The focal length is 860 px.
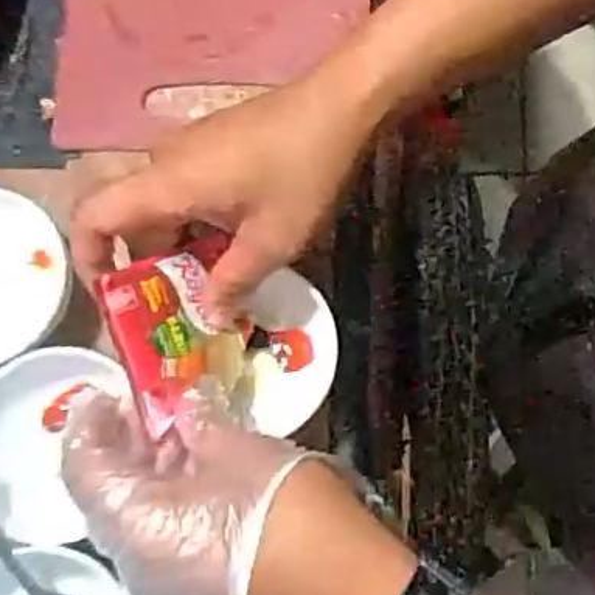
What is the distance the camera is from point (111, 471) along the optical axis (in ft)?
1.192

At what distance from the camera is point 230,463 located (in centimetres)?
37.8

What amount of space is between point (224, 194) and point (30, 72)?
210 mm

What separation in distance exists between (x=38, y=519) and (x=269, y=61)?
0.288 metres

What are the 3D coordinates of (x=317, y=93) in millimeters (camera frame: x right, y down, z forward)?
(10, -93, 391)

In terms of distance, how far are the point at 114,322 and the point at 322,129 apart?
12.8 cm

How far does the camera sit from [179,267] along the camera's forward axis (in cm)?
42.9

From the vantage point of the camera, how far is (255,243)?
0.404 m

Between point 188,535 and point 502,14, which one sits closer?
point 188,535

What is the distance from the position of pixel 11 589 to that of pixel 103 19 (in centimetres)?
31.5

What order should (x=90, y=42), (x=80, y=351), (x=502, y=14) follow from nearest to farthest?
(x=502, y=14), (x=80, y=351), (x=90, y=42)

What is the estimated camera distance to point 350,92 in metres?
0.386

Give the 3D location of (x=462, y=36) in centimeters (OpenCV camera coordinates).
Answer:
(7.5, -11.9, 38.2)

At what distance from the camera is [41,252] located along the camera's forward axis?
51.1 cm

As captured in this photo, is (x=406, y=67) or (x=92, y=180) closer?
(x=406, y=67)

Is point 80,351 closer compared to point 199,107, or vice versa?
point 80,351

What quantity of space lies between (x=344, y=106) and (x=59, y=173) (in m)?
0.212

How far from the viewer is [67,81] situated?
1.681ft

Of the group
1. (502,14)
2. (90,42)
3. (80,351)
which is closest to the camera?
(502,14)

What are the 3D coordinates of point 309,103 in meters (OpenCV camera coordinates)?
(0.006, -0.088, 0.390)

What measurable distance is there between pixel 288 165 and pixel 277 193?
14 millimetres

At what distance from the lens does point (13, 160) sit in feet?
1.744

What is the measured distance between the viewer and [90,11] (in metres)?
0.517
